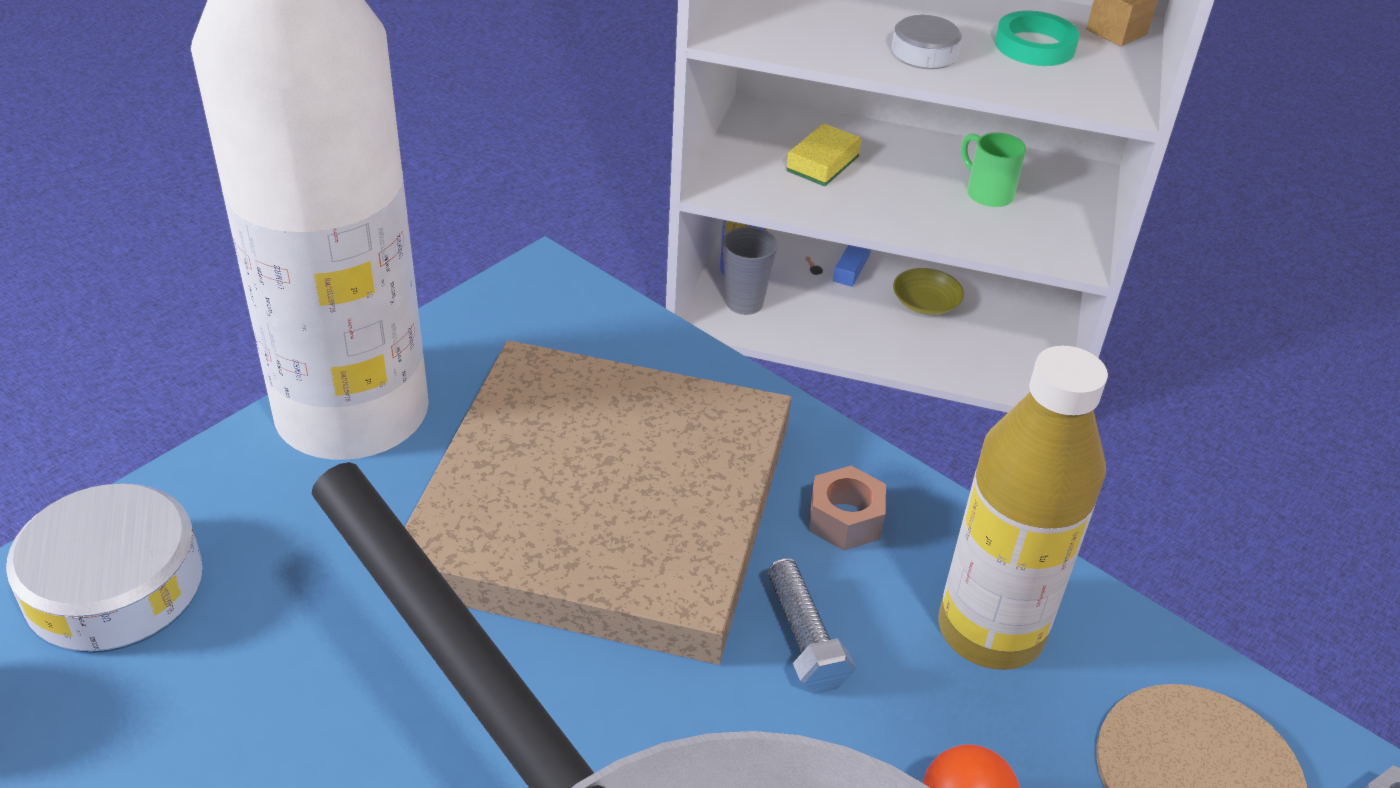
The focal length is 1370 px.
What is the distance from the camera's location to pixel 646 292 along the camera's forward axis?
2126mm

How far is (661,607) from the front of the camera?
66.2 cm

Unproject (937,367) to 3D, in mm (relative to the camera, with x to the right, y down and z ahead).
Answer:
(349, -39, 2006)

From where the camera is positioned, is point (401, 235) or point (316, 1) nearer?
point (316, 1)

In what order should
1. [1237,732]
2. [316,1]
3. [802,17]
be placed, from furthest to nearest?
[802,17] > [1237,732] > [316,1]

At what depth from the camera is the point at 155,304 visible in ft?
6.717

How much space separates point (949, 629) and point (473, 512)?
0.814 feet

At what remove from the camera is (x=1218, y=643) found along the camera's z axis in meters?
0.695

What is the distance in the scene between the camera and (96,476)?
5.853 feet

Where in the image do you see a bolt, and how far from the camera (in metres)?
[809,632], 0.663 metres

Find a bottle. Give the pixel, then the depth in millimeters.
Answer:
[1027,515], 603 millimeters

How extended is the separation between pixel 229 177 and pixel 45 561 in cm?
20.3

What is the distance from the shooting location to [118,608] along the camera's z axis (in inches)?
25.16

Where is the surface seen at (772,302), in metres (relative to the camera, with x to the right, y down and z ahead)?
(0.112, -0.141, 2.101)

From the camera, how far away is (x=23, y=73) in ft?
8.258

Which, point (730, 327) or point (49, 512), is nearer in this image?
point (49, 512)

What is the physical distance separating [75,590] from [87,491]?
0.065 metres

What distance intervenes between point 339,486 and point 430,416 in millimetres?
241

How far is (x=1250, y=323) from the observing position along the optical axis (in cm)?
214.3
